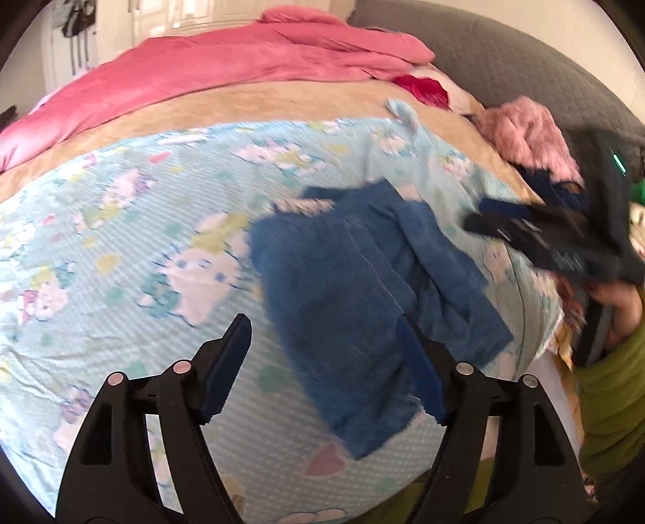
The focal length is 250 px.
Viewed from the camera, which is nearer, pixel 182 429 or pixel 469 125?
pixel 182 429

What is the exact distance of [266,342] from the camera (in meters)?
0.17

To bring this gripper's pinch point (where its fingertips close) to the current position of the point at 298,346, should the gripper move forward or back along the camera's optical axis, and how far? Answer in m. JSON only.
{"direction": "forward", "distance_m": 0.026}

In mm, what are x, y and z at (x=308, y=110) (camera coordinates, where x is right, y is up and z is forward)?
(-29, 303, 450)

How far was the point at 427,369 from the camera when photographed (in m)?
0.08

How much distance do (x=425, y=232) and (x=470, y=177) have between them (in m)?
0.33

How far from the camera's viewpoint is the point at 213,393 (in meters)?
0.07

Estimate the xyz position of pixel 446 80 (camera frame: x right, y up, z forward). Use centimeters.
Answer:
(53.1, 75.6, 76.2)

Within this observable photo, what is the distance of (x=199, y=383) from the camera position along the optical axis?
6.5 cm

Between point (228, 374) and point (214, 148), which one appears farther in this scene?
point (214, 148)

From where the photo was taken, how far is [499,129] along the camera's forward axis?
552mm

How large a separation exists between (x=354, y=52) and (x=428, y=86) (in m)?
0.32

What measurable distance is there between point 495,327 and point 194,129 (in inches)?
19.24

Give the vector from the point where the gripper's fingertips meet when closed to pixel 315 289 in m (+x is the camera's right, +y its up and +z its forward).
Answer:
(-0.004, 0.013, 0.037)

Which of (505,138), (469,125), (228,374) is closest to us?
(228,374)

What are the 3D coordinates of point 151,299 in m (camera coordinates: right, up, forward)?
(-0.145, -0.036, 0.173)

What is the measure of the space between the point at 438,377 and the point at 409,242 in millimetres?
133

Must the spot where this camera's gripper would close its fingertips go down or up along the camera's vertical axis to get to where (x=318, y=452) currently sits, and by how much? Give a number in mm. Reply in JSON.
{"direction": "down", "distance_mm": 94}

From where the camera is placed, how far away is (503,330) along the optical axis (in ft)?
0.59

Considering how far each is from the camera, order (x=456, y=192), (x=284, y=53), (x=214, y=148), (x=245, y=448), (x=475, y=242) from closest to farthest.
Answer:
(x=245, y=448), (x=475, y=242), (x=214, y=148), (x=456, y=192), (x=284, y=53)

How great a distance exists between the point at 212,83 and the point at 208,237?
55.7cm

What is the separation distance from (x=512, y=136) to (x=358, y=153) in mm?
554

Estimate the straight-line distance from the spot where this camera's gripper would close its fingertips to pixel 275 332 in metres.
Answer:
0.05

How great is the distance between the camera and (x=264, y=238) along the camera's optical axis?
7.09 inches

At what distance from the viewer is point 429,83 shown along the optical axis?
0.75 metres

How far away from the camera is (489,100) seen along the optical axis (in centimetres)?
78.4
